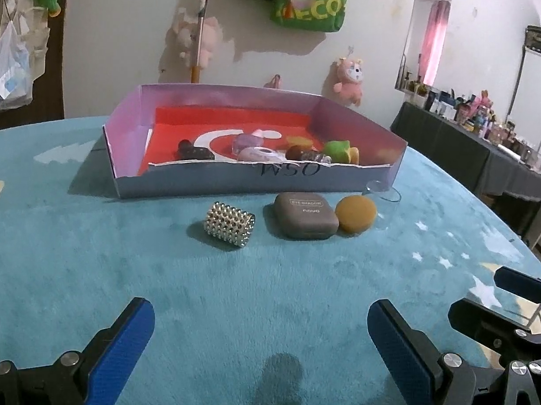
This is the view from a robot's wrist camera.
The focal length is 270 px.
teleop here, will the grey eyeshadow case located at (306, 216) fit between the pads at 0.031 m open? No.
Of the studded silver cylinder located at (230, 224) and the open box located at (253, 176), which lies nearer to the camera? The studded silver cylinder, I think.
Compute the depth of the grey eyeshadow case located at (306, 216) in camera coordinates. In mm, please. It's about 212 mm away.
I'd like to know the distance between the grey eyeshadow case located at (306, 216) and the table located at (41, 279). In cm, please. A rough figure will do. Estimated: 20 cm.
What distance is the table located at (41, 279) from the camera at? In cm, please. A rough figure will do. About 14 cm.
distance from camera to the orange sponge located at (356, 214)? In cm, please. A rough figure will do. 23 cm or so.
